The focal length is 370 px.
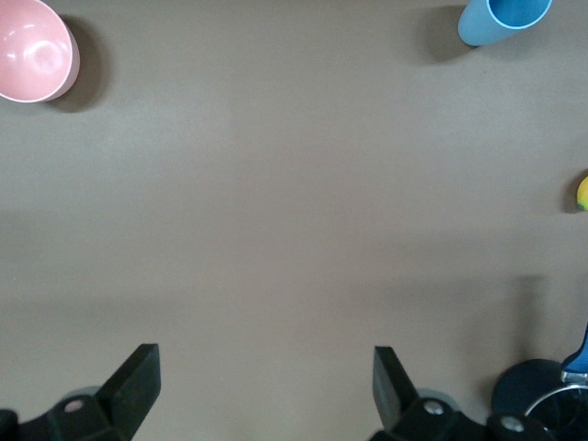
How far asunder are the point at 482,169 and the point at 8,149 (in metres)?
0.725

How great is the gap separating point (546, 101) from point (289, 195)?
410 mm

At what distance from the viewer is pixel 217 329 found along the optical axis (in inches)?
23.59

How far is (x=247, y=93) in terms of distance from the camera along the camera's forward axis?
1.768 feet

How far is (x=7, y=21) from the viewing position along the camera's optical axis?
0.505 metres

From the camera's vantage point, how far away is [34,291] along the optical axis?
58.8 cm

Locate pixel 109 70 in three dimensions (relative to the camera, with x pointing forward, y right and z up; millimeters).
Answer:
(533, -272, 221)

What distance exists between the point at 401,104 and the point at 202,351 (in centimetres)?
50.5

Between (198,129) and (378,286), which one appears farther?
(378,286)

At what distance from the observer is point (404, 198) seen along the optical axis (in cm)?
56.4

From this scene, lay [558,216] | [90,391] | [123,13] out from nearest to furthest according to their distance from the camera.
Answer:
[123,13]
[558,216]
[90,391]

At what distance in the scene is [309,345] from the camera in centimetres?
60.4

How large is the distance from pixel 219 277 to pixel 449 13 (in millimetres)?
524

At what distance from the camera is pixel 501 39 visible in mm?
528

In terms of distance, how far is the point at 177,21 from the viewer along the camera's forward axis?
52.3 cm

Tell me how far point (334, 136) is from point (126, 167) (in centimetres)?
32.1

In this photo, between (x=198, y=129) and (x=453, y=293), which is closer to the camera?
(x=198, y=129)

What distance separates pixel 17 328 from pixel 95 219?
0.236 m

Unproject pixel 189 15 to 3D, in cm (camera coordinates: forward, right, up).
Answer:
(52.2, -15.0, 29.6)

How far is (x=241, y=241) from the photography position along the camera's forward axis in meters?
0.575

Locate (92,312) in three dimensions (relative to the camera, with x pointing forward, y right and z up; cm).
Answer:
(59.4, -33.2, -15.2)

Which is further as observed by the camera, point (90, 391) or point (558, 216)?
point (90, 391)

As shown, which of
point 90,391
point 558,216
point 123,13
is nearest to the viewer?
point 123,13
